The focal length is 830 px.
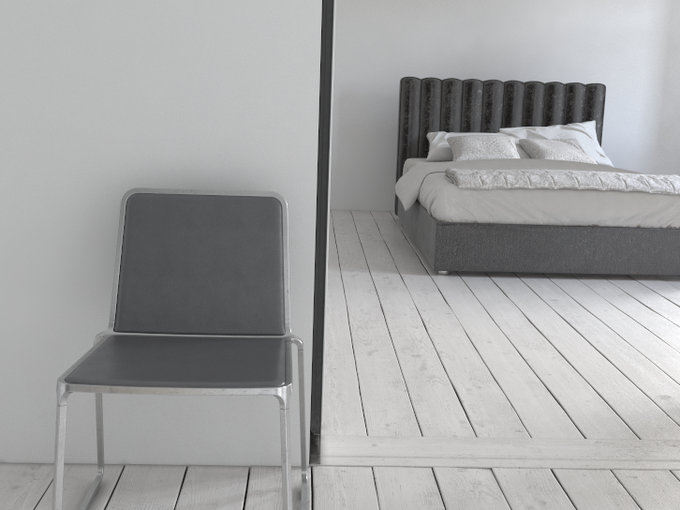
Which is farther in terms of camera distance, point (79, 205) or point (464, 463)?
point (464, 463)

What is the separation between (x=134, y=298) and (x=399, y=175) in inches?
190

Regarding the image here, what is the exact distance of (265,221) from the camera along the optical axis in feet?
6.93

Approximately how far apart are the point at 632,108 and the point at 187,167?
19.3ft

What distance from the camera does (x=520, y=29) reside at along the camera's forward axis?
7.03 meters

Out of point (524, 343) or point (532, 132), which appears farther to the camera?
point (532, 132)

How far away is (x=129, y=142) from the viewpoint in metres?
2.19

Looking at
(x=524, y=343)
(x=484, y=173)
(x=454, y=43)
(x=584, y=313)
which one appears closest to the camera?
(x=524, y=343)

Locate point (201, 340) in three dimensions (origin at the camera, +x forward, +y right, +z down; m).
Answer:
(2.04, -0.34, 0.21)

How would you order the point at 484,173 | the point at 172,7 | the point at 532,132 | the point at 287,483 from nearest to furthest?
the point at 287,483
the point at 172,7
the point at 484,173
the point at 532,132

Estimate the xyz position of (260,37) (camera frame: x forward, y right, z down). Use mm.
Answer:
(2147, -206, -566)

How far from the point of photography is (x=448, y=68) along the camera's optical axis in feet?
23.2

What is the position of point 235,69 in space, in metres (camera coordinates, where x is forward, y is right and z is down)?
(2.16, -0.27, -0.48)

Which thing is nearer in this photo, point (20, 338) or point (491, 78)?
point (20, 338)

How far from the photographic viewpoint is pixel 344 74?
706cm

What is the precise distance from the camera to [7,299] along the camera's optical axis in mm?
2263

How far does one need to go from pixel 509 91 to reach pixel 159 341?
5.18m

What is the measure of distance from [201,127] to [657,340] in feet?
8.02

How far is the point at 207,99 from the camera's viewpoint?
2.17 m

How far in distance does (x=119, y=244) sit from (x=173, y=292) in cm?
19

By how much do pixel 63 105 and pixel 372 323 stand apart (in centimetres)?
200

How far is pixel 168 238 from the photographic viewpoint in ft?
6.89

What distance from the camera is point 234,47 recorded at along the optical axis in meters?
2.15
